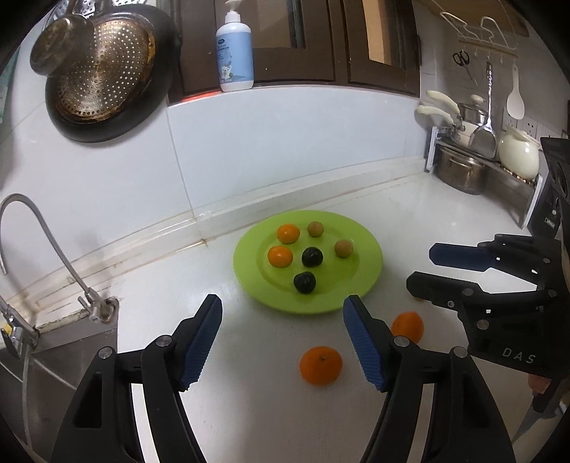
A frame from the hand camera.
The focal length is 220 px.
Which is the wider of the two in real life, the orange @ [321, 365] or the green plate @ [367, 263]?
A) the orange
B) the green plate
B

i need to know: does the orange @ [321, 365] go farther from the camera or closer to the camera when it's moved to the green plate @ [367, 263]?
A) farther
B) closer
A

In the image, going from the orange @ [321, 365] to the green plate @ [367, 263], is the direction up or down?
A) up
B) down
A

